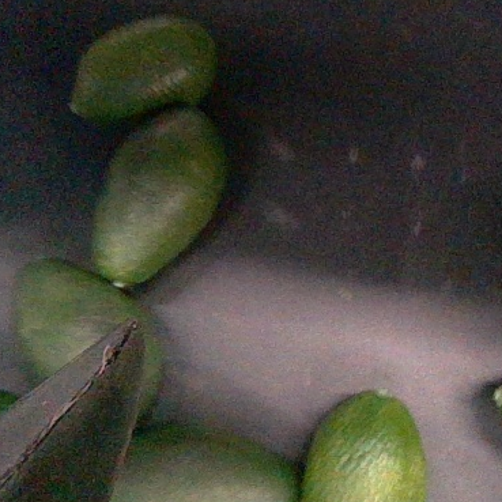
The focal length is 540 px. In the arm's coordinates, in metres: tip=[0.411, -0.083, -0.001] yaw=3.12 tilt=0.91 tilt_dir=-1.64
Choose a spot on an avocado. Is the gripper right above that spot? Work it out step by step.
Avocado: at (366, 468)
Going straight down, the gripper lands at: (309, 404)
Offset right in the picture ≈ 0.023 m
Offset up in the picture ≈ -0.030 m
Picture right, in the arm's axes = (cos(yaw), sin(yaw)) = (cos(3.12), sin(3.12)) = (-1.000, 0.022)
Picture up, in the arm's axes = (-sin(yaw), cos(yaw)) = (-0.022, -1.000)
Move = offset right × picture right + offset up × picture up = 0.023 × (-1.000, 0.022) + (-0.030) × (-0.022, -1.000) = (-0.022, 0.031) m
Goal = tip + move = (0.411, -0.083) + (-0.022, 0.031) = (0.389, -0.052) m
Length of the move = √((-0.022)² + 0.031²) = 0.038 m
Lined up (within 0.02 m)? 0.038 ≥ 0.02, so no
